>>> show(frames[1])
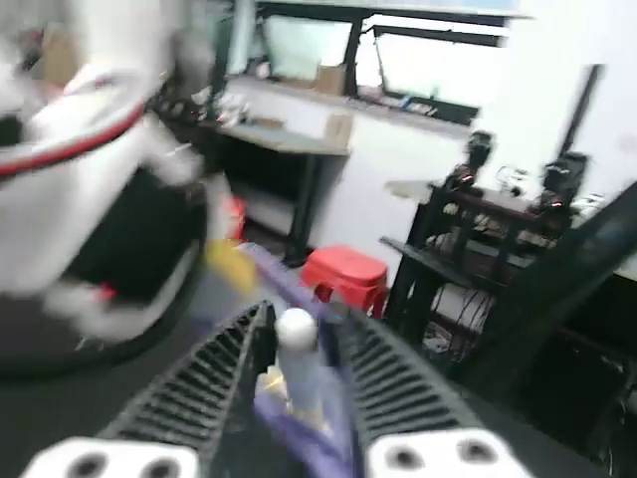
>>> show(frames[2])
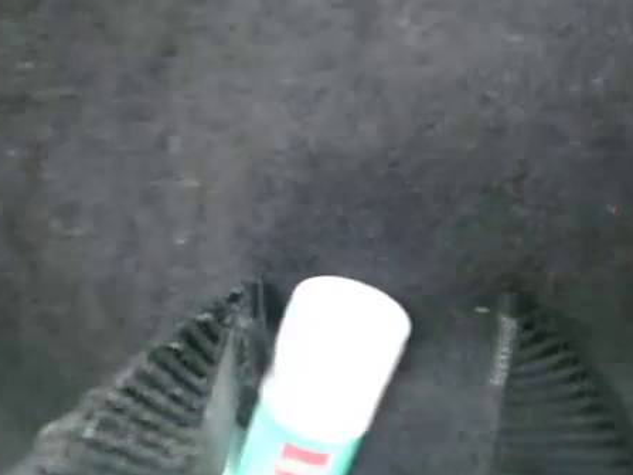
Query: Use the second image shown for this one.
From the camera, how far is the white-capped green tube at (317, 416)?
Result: 0.12 m
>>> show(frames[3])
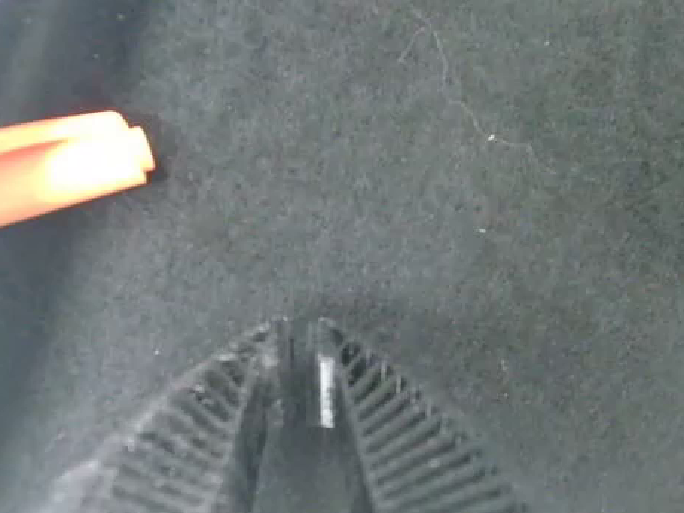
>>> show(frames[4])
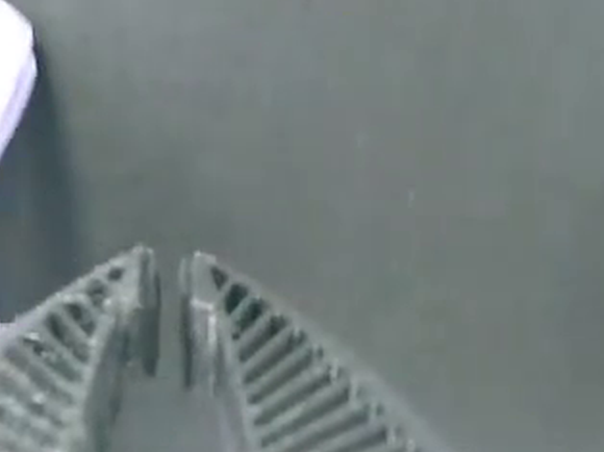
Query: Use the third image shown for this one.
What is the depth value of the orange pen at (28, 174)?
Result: 0.13 m
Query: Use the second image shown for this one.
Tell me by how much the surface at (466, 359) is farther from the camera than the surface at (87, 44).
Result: 0.02 m
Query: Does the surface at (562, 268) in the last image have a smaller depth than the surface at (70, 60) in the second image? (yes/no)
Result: no
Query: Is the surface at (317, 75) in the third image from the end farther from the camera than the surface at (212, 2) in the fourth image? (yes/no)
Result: no
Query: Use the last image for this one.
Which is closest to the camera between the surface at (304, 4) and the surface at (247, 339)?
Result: the surface at (247, 339)
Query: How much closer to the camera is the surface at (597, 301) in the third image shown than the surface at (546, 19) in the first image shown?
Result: 1.43 m
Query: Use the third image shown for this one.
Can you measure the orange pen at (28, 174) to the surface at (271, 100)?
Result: 0.05 m
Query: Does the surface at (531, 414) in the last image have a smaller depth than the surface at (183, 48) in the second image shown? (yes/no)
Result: no
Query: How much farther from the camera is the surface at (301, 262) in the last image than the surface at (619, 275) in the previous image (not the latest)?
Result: 0.17 m
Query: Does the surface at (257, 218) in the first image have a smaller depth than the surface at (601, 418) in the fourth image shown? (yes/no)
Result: no
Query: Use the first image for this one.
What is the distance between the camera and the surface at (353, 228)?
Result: 2.27 m
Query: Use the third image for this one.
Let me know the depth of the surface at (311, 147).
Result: 0.15 m
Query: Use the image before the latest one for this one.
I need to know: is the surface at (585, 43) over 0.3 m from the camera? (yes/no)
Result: no
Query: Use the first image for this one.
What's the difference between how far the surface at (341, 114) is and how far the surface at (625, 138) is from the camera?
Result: 0.76 m
